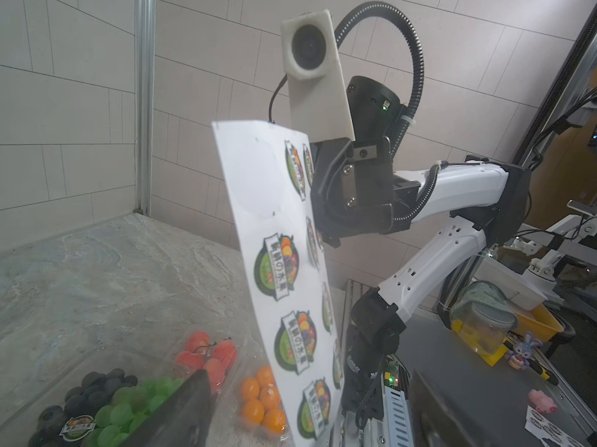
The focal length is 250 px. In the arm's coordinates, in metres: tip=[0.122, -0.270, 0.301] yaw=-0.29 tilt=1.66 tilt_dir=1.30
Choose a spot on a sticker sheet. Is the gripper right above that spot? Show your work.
Sticker sheet: at (264, 152)
Spot straight below the gripper: (304, 396)
Offset right in the picture ≈ -0.033 m
Offset up in the picture ≈ 0.024 m
Picture right, in the arm's axes = (cos(yaw), sin(yaw)) = (cos(-0.29), sin(-0.29)) = (0.958, -0.286)
Picture up, in the arm's axes = (-sin(yaw), cos(yaw)) = (0.286, 0.958)
Move = offset right × picture right + offset up × picture up = -0.033 × (0.958, -0.286) + 0.024 × (0.286, 0.958) = (-0.025, 0.032) m
Target = tip + move = (0.122, -0.270) + (-0.025, 0.032) = (0.097, -0.238) m
Length of the move = √((-0.025)² + 0.032²) = 0.041 m
Lined up (within 0.02 m)? 0.041 ≥ 0.02, so no
